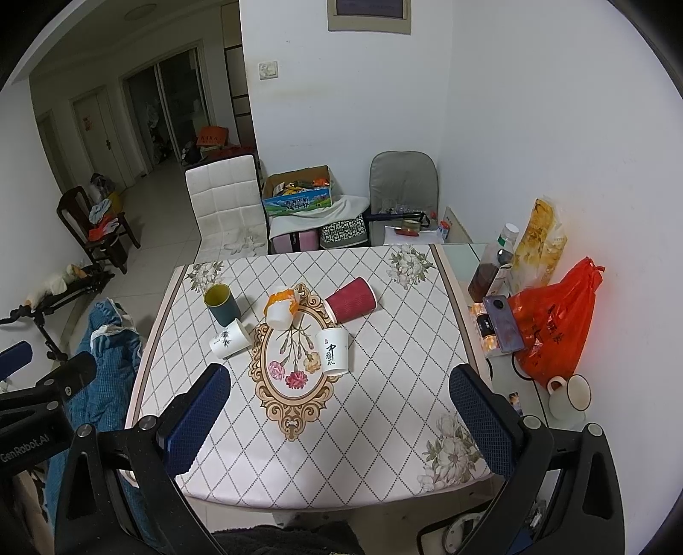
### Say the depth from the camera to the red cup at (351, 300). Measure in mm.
587

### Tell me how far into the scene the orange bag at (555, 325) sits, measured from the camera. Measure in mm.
424

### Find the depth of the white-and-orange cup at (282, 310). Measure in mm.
576

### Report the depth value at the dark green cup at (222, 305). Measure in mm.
545

